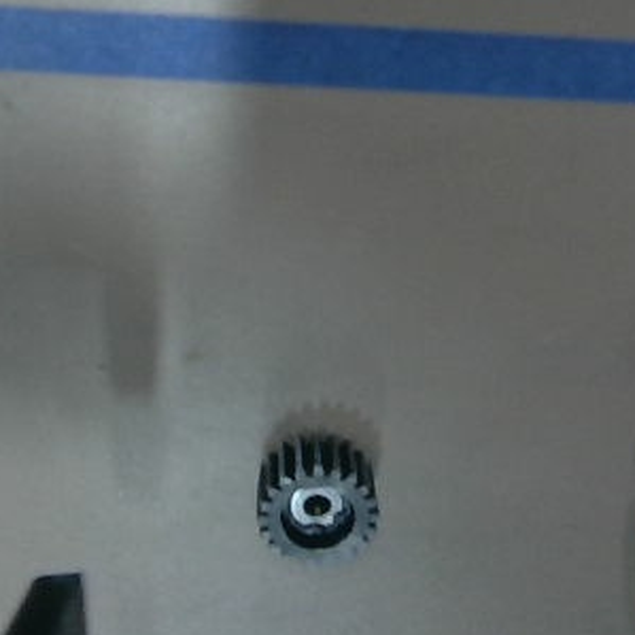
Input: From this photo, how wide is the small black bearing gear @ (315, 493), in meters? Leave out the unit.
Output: 0.021
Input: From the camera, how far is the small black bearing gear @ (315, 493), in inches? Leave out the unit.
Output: 6.9
